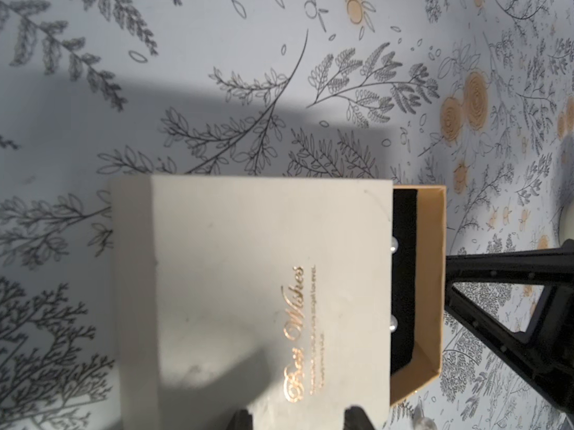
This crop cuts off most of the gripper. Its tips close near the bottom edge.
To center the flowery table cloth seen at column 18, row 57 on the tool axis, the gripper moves 2.7 inches left and 3.3 inches up.
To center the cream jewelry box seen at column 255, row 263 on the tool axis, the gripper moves 0.4 inches left and 1.4 inches up.
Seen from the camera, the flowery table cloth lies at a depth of 3.5 inches.
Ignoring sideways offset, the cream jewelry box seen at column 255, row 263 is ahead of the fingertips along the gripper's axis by 0.7 inches.
